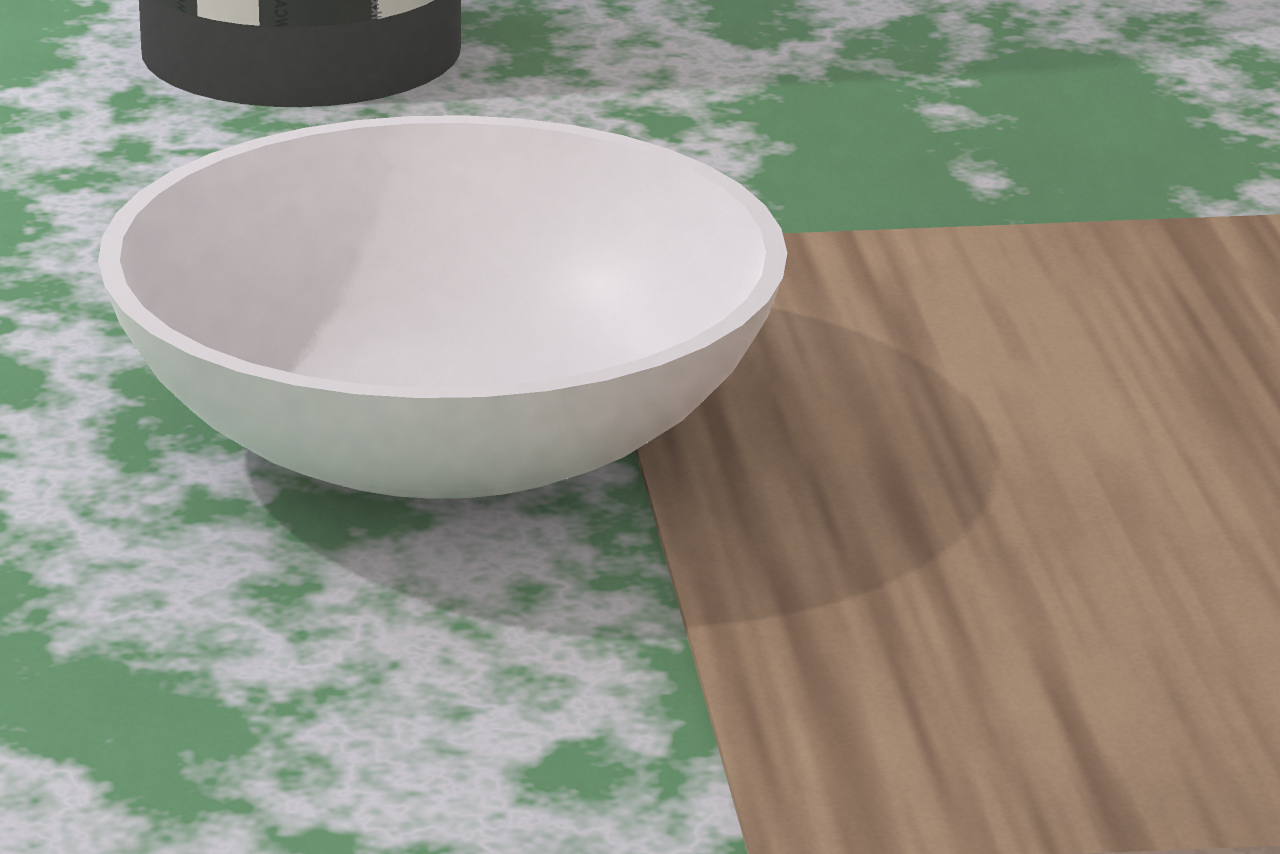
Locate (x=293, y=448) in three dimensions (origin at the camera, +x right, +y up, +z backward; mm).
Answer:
(-46, -3, -481)

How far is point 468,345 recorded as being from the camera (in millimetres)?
537

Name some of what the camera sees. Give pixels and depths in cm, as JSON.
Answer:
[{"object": "bowl", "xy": [443, 297], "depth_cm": 54.6}]

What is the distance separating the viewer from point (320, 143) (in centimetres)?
54.6

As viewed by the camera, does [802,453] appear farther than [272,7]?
No

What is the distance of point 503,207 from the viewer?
0.55m

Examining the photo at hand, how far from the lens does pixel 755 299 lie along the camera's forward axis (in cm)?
49.5

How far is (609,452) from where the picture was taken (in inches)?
19.22

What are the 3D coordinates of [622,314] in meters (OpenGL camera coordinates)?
(-0.003, 0.017, -0.537)

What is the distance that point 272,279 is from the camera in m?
0.54

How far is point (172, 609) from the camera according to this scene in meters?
0.48

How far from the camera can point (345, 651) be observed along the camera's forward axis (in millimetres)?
468

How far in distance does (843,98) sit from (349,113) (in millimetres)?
88

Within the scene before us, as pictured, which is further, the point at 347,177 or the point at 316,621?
the point at 347,177

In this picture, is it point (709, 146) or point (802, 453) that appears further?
point (709, 146)

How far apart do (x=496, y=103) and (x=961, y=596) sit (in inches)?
7.43

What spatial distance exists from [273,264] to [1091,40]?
196 millimetres

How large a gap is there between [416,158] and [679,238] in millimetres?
44
